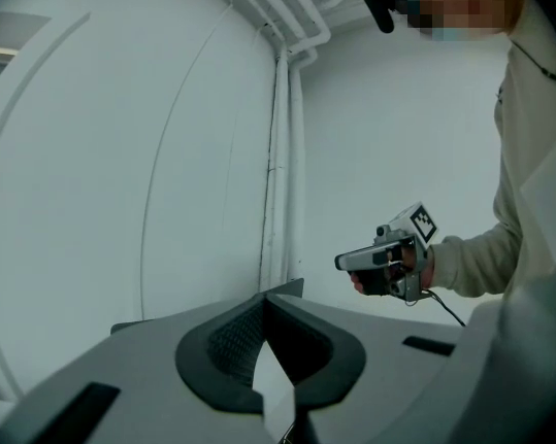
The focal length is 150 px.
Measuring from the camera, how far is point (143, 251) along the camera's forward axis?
0.33 meters

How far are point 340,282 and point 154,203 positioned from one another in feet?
3.33

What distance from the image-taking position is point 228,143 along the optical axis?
57.2 cm

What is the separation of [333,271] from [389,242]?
30.64 inches

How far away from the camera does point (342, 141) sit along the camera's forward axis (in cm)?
101.7

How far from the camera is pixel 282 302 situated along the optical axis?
0.309 ft

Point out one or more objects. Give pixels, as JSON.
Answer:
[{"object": "wall", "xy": [118, 166]}]

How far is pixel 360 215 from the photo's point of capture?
0.92m

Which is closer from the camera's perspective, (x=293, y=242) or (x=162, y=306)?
(x=162, y=306)

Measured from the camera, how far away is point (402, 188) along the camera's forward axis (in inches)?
32.18

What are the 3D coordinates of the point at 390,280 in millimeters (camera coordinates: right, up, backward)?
(197, -101, -234)

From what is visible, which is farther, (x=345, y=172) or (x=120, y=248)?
(x=345, y=172)

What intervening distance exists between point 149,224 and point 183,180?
0.17 metres

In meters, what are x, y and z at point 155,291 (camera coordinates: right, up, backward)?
(-0.347, -0.201, -0.346)

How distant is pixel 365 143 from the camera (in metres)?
0.94

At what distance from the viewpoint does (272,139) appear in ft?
2.61

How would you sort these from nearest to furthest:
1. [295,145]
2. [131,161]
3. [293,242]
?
[131,161], [293,242], [295,145]

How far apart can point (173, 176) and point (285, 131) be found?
0.65 meters
